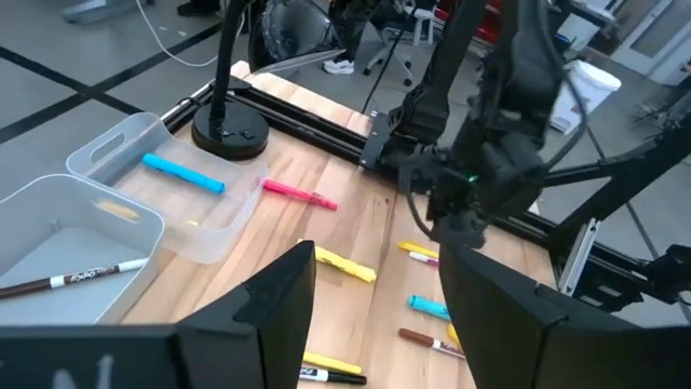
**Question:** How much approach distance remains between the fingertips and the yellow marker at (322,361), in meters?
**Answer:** 0.213 m.

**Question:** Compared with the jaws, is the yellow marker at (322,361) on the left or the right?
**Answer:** Left.

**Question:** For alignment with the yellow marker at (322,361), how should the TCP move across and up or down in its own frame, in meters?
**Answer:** 0.041 m to the left, 0.255 m down.

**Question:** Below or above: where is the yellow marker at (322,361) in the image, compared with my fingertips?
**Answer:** Below.

